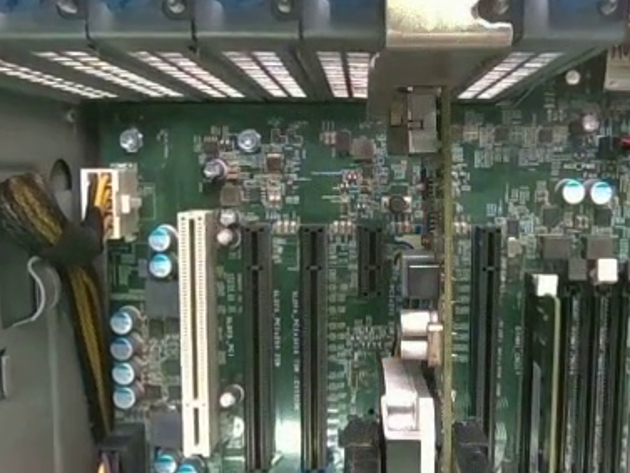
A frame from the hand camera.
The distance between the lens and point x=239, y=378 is 24.4 centimetres.
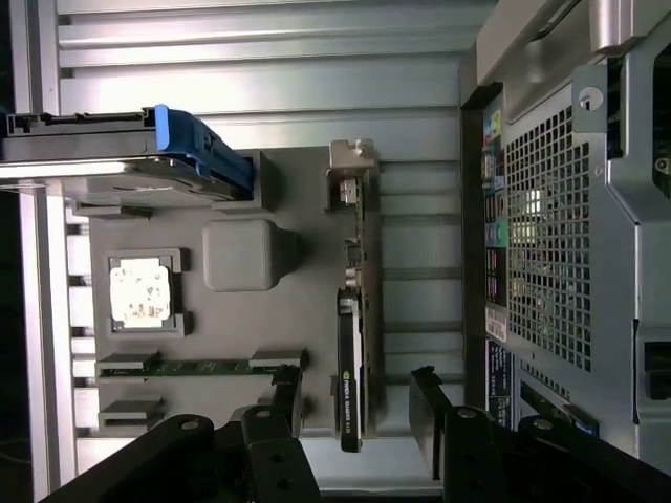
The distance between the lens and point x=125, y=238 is 31.0 centimetres.
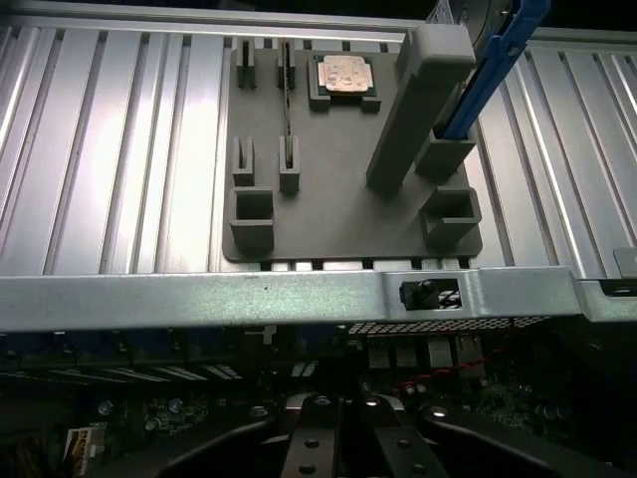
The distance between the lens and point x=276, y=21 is 40.9 centimetres.
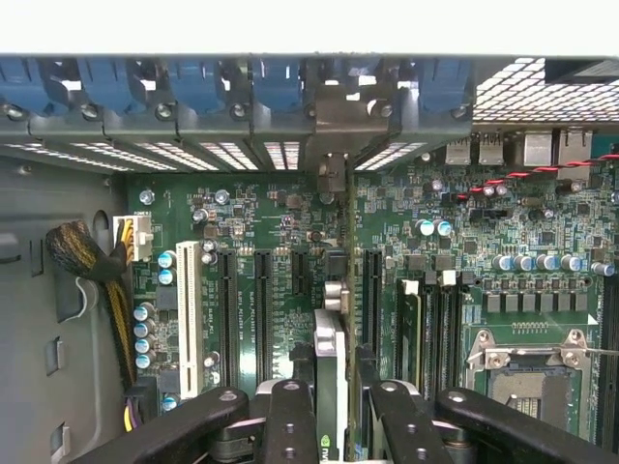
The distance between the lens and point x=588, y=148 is 19.0 centimetres.
